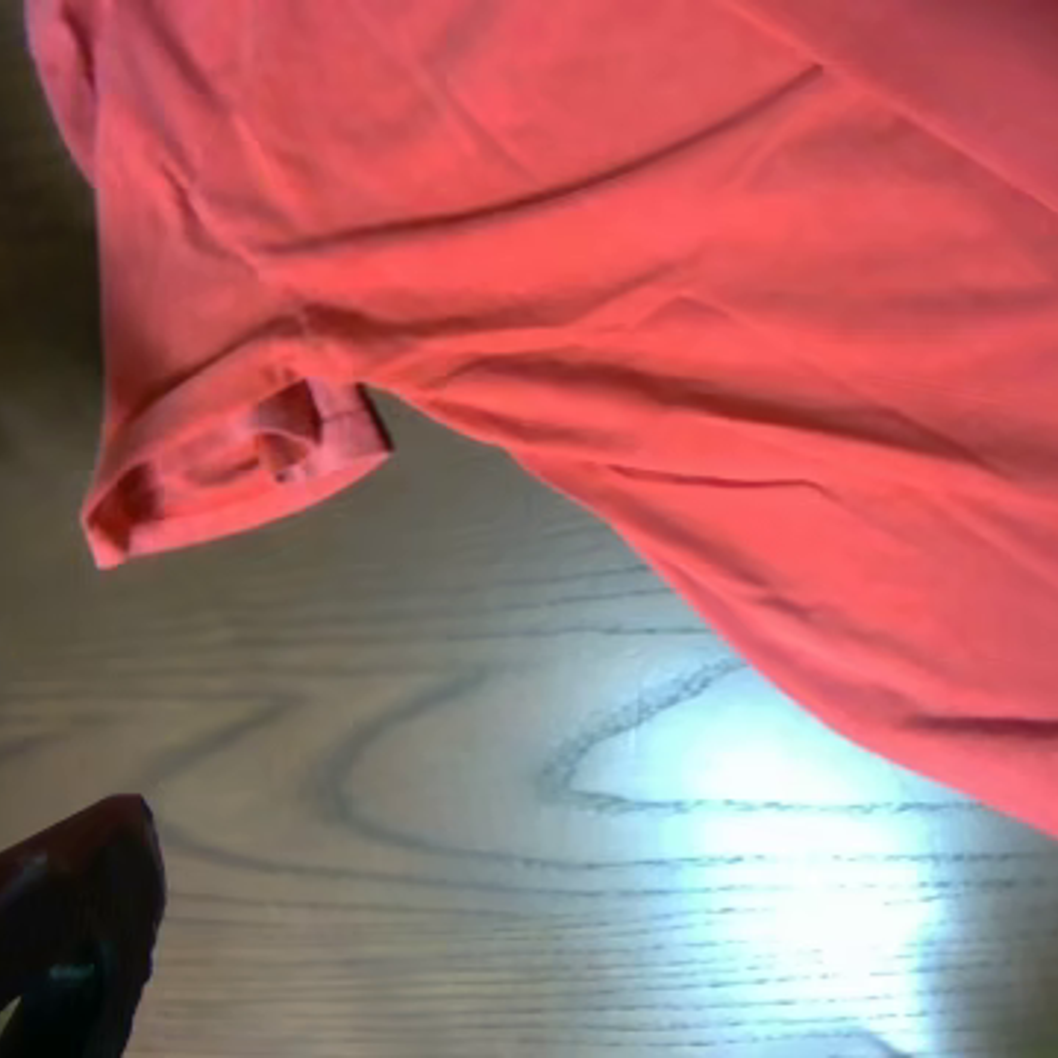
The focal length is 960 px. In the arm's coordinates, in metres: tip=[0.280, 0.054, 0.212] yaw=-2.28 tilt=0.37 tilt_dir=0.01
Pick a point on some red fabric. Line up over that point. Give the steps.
Red fabric: pixel (1018, 318)
Spot straight below the gripper: (800, 530)
Error right in the image: about 0.063 m
Error up in the image: about 0.067 m
Image right, in the arm's axes = (cos(yaw), sin(yaw)) = (cos(-2.28), sin(-2.28)) = (-0.651, -0.759)
Image up, in the arm's axes = (-sin(yaw), cos(yaw)) = (0.759, -0.651)
Move = error right * image right + error up * image up = 0.063 * (-0.651, -0.759) + 0.067 * (0.759, -0.651) = (0.010, -0.091) m
New position = tip + move = (0.280, 0.054) + (0.010, -0.091) = (0.290, -0.037) m
Distance to move = sqrt(0.010^2 + (-0.091)^2) = 0.092 m
Lined up before the move (within 0.02 m)? 0.092 >= 0.02, so no
